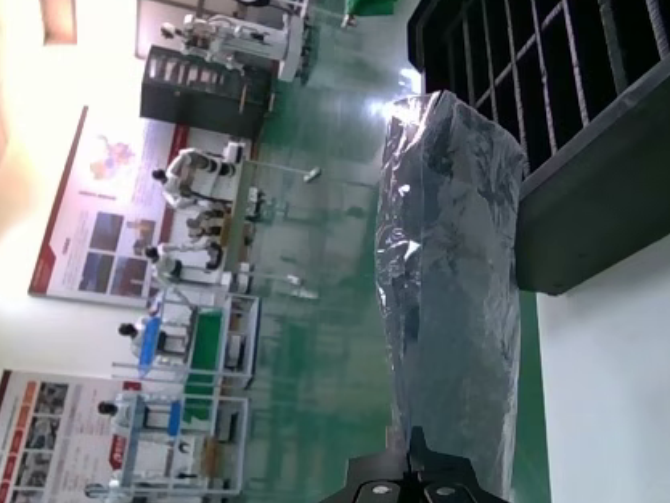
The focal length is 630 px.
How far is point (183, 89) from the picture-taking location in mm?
7493

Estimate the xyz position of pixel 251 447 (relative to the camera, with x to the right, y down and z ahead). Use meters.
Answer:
(-0.757, 1.797, 5.968)

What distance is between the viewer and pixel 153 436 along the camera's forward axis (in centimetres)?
658.5

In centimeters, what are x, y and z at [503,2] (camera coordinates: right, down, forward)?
(16.6, -24.5, 59.6)

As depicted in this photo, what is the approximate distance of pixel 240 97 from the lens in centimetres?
756.9

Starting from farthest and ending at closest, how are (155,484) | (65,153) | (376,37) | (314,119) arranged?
1. (65,153)
2. (155,484)
3. (314,119)
4. (376,37)

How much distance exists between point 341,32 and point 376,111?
1.639 m

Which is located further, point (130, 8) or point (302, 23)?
point (130, 8)

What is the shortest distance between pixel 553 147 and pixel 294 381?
15.015 ft

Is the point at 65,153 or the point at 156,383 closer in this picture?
the point at 156,383

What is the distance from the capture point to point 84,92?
812.2cm

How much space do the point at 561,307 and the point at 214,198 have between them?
4.437 m

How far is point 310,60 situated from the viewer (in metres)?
6.312

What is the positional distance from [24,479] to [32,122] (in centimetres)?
409.4

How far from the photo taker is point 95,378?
23.644 ft

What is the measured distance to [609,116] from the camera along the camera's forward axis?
369 mm

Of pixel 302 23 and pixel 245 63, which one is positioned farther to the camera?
pixel 245 63

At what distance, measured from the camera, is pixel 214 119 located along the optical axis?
7.835 m

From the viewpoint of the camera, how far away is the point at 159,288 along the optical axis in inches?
290.66

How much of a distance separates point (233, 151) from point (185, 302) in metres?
2.709

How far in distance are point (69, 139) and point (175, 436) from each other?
12.866 feet

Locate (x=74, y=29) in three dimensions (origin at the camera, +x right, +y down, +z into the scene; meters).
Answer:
(-3.480, -2.979, 8.529)

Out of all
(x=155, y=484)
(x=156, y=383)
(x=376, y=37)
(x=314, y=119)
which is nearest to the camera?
(x=376, y=37)
